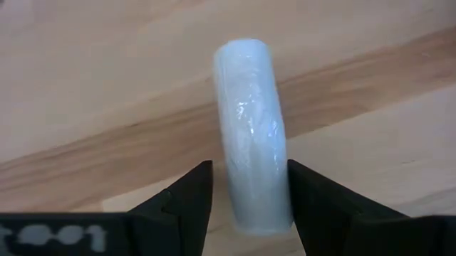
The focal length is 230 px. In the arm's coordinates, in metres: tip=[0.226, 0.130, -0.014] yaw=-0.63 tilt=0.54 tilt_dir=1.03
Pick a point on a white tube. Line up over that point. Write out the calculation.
White tube: pixel (249, 107)
Spot straight below the gripper: (251, 170)
Offset right in the picture ≈ -0.001 m
Offset up in the picture ≈ 0.025 m
Picture right, in the arm's axes = (cos(yaw), sin(yaw)) = (cos(-0.63), sin(-0.63)) = (0.808, -0.589)
Picture up, in the arm's axes = (-sin(yaw), cos(yaw)) = (0.589, 0.808)
Move = offset right × picture right + offset up × picture up = -0.001 × (0.808, -0.589) + 0.025 × (0.589, 0.808) = (0.014, 0.021) m
New position = tip + move = (0.226, 0.130) + (0.014, 0.021) = (0.240, 0.151) m
Distance to move = √(0.014² + 0.021²) = 0.025 m
Lined up before moving (within 0.02 m)? 0.025 ≥ 0.02, so no
